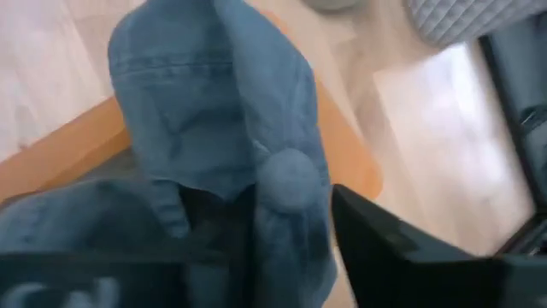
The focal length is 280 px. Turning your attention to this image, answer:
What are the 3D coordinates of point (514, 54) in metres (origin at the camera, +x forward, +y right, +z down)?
(0.448, 0.396, -0.158)

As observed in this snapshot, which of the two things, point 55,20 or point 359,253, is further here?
point 55,20

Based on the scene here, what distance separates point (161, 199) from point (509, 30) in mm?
580

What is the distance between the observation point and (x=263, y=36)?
0.104 meters

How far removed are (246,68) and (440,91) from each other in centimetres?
39.8

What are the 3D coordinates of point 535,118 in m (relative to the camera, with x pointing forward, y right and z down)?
(0.443, 0.425, -0.053)

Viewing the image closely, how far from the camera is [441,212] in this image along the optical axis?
38.1 cm

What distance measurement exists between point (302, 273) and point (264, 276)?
1.3 centimetres

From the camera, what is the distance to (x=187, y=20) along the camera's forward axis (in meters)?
0.124

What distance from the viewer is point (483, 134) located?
1.421ft

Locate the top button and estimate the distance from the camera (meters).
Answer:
(286,179), 0.087 meters

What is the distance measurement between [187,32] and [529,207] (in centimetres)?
60.9

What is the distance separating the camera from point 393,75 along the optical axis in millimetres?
363

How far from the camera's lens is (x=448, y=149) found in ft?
1.301

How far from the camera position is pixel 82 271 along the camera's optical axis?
33 mm

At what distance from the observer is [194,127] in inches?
5.52

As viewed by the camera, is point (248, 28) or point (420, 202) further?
point (420, 202)
